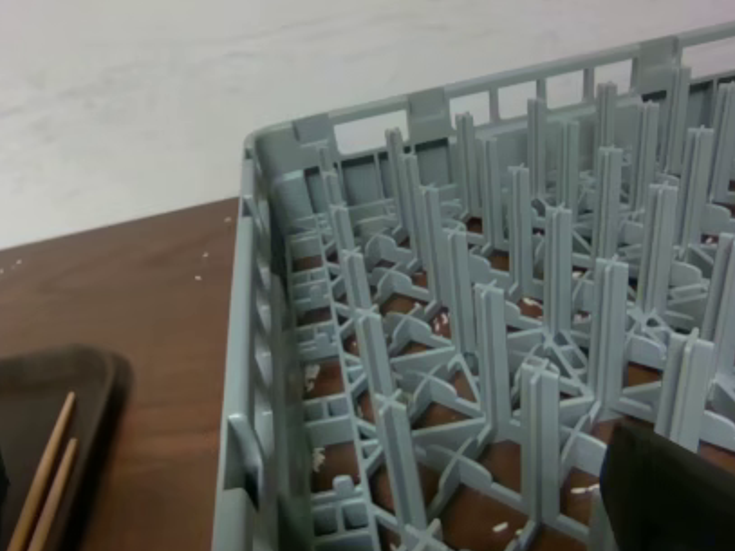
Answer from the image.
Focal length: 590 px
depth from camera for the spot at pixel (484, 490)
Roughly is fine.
10 in
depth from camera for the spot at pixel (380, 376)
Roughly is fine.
10 in
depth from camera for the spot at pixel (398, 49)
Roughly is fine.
22 in
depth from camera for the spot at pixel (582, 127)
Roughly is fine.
18 in
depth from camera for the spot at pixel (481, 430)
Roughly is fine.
11 in
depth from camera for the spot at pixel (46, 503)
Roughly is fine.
12 in
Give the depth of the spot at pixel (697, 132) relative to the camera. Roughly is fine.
14 in
